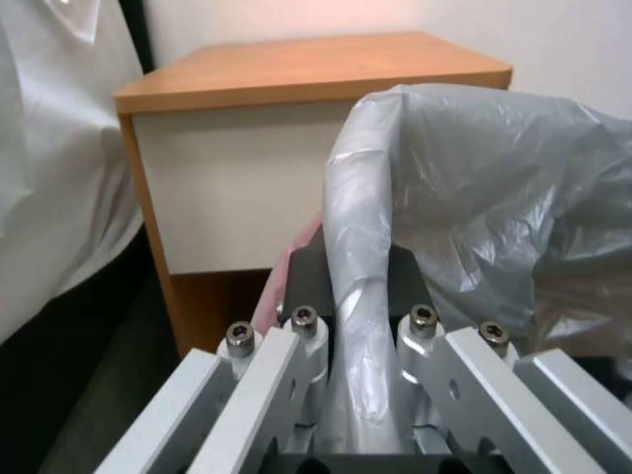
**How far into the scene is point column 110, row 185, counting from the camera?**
The depth is 40.6 cm.

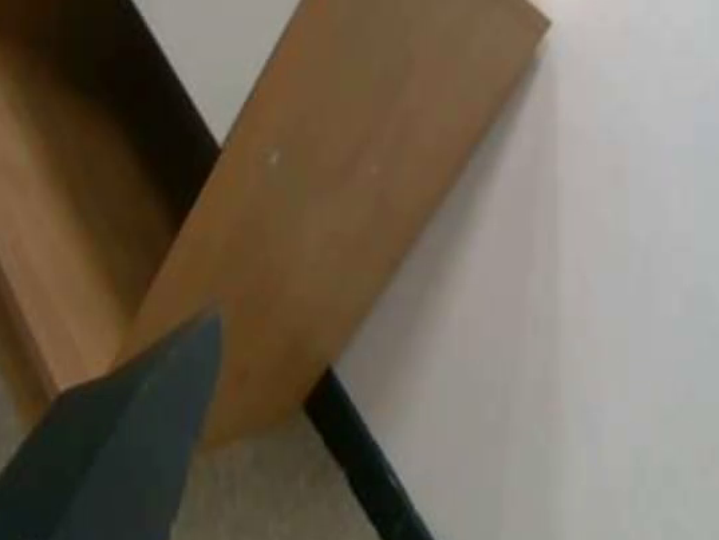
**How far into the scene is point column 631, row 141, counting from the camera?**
The depth is 59.9 cm.

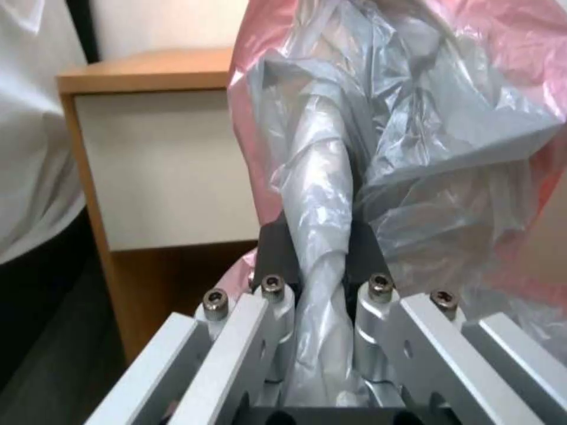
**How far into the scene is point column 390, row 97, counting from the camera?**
The depth is 12.7 cm.

